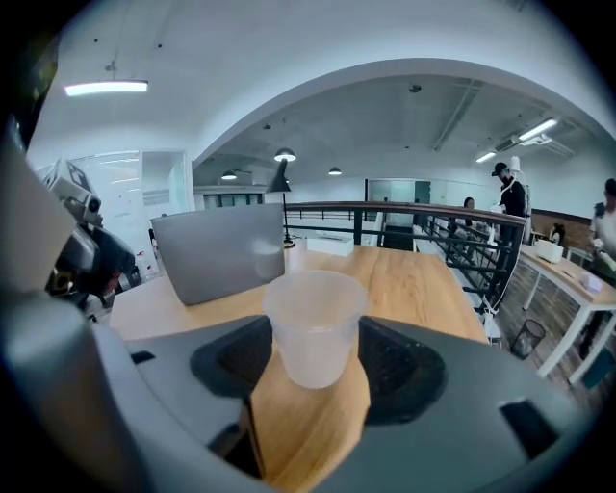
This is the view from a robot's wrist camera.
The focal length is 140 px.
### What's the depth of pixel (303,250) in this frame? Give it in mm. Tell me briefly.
Pixel (303,250) is at a depth of 718mm.

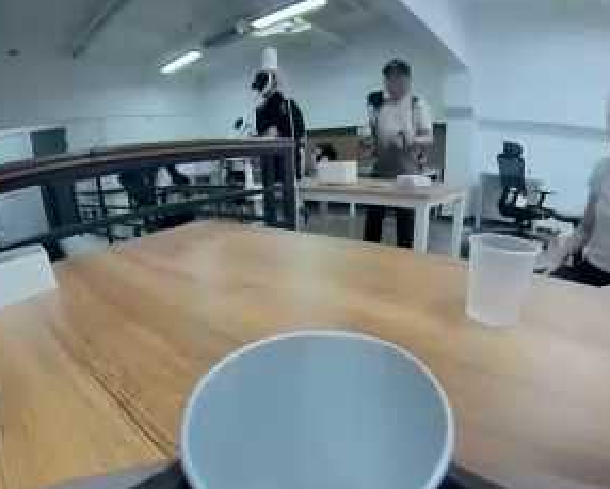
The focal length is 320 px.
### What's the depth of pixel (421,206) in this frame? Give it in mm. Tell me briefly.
Pixel (421,206) is at a depth of 1420mm.

